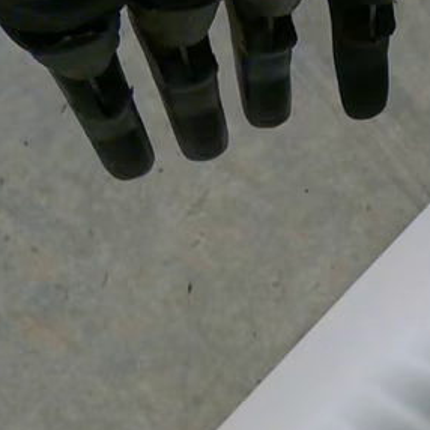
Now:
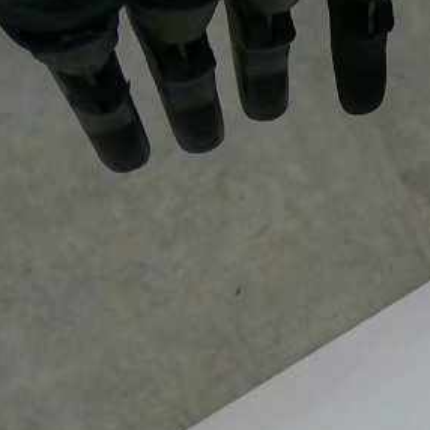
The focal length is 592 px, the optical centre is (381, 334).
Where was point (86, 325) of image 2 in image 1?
[11, 380]
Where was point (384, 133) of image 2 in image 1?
[315, 43]
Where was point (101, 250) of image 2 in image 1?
[1, 280]
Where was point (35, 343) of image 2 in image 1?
out of view
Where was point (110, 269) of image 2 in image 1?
[20, 302]
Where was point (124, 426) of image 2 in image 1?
out of view
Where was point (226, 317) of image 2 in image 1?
[185, 323]
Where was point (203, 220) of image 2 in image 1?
[120, 209]
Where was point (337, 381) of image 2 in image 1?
[342, 361]
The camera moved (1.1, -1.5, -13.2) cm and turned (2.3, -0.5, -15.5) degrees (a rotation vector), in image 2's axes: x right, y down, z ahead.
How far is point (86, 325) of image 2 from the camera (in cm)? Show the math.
Match in image 1: (11, 380)
Lens distortion: too large to triangulate
Depth by eye ≈ 59.3 cm
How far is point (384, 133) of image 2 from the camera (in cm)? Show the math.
Match in image 1: (315, 43)
Lens distortion: small
Without the rotation = (315, 43) rotated by (-2.3, 0.5, 15.5) degrees = (397, 66)
Shift in y = 66 − 133 = -67 px
Pixels from centre = 66 − 334 = -268 px
Depth = (focal length × move down − pixels from centre × move ahead) ÷ shift = (592 × (-1.5) − (-268) × (-13.2)) ÷ (-67) = (-888 − 3537.6) ÷ (-67) = -4425.6 ÷ (-67) = 66.1 cm
